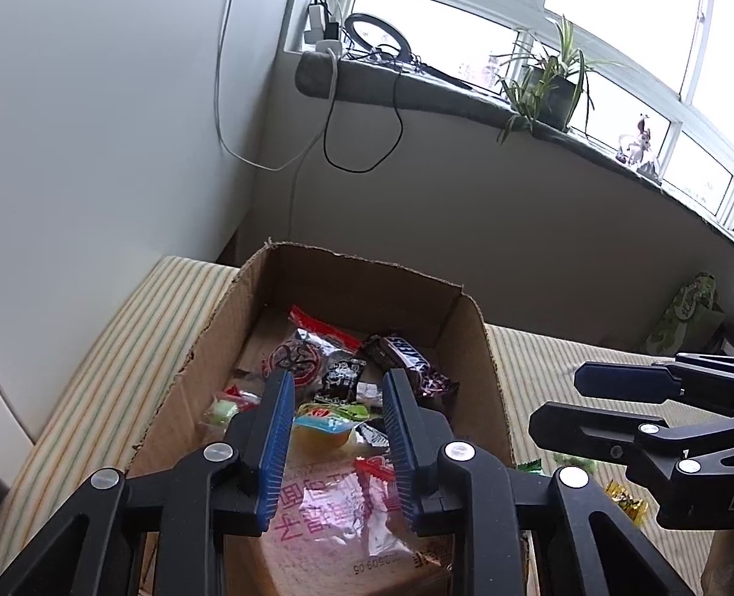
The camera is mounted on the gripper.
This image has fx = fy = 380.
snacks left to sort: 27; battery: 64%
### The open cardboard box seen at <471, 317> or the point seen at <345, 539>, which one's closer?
The point seen at <345, 539>

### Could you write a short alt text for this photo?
Black gripper jaws reach over an open cardboard box of wrapped snacks on a striped surface near a window.

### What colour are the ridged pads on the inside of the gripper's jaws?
The ridged pads are blue.

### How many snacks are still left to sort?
27 snacks

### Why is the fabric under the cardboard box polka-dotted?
It isn't; it's striped.

